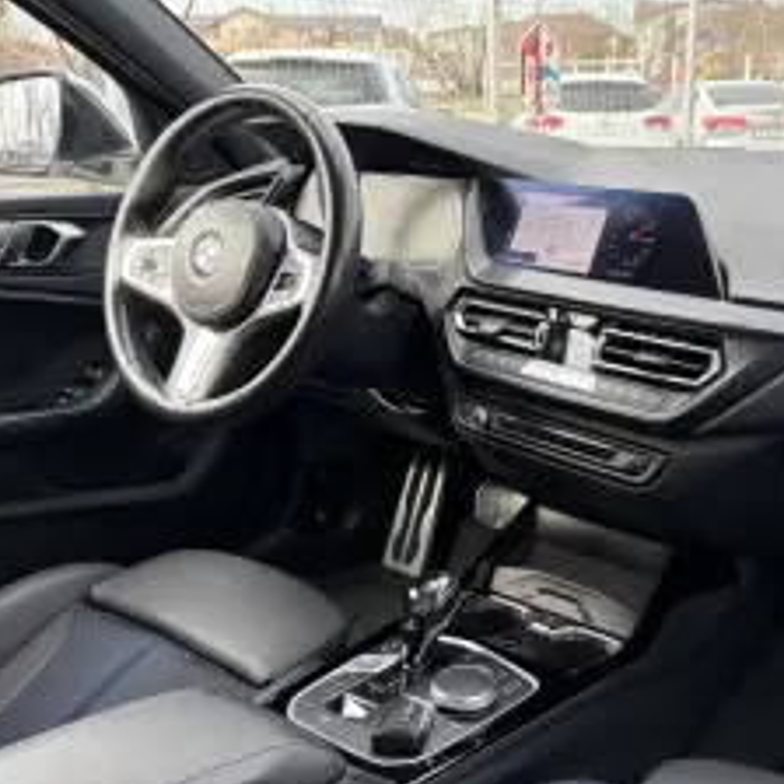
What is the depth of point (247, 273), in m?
0.981
